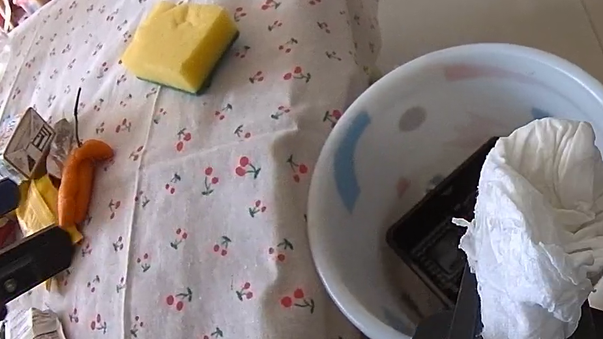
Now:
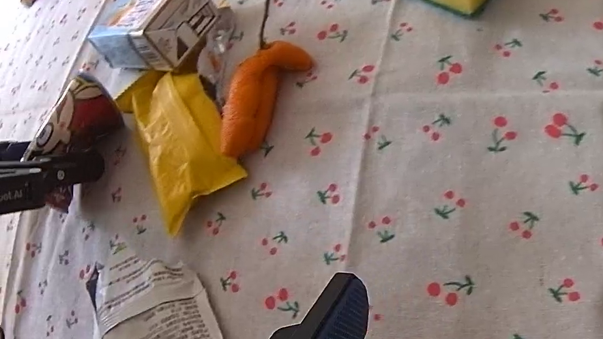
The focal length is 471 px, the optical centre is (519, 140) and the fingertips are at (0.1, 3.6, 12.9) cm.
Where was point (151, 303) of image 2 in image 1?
[31, 338]
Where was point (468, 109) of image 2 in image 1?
[190, 166]
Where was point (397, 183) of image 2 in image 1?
[151, 228]
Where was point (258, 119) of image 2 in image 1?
[78, 199]
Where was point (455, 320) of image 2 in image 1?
[181, 320]
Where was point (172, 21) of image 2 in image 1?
[22, 143]
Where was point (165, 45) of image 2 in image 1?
[19, 162]
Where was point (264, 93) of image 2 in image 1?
[81, 180]
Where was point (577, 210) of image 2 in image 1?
[253, 229]
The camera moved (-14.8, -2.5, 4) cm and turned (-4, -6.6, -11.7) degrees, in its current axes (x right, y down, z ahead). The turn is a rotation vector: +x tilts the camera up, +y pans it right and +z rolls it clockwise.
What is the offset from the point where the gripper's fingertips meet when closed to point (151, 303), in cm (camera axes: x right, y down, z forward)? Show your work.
In image 1: (31, 338)
Lens distortion: too large to triangulate
Depth ≈ 16.4 cm
Right of the camera ≈ -17.6 cm
Down from the camera ≈ 7.9 cm
From the fingertips = (right, down, depth) − fingertips = (-17.6, 7.9, 16.4) − (0.1, 3.6, 12.9) = (-17.7, 4.3, 3.5) cm
Would the fingertips close on that exact spot? no
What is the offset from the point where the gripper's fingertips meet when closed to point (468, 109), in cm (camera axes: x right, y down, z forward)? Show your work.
In image 1: (190, 166)
Lens distortion: too large to triangulate
Depth ≈ 22.0 cm
Right of the camera = (x − centre x) × depth ÷ focal length = (468 − 519) × 22.0 ÷ 471 = -2.4 cm
Down from the camera = (y − centre y) × depth ÷ focal length = (109 − 140) × 22.0 ÷ 471 = -1.4 cm
From the fingertips = (right, down, depth) − fingertips = (-2.4, -1.4, 22.0) − (0.1, 3.6, 12.9) = (-2.5, -5.0, 9.1) cm
Would the fingertips close on that exact spot? no
